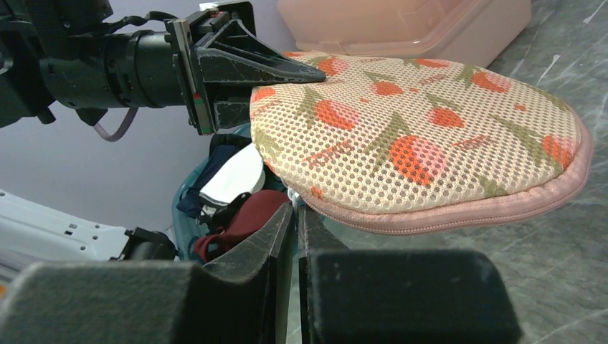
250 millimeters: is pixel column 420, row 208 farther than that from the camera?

No.

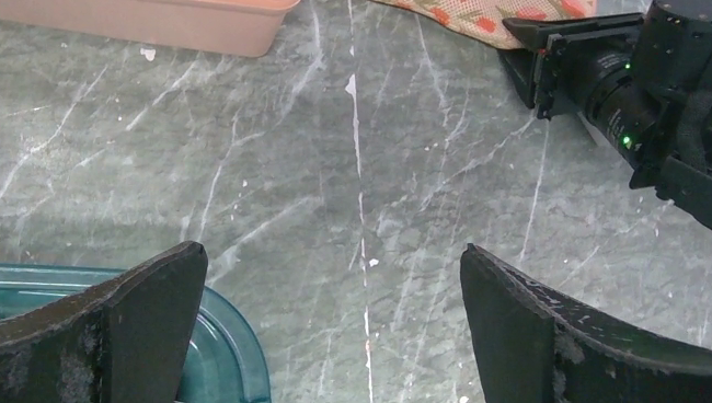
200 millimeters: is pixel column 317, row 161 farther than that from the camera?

Yes.

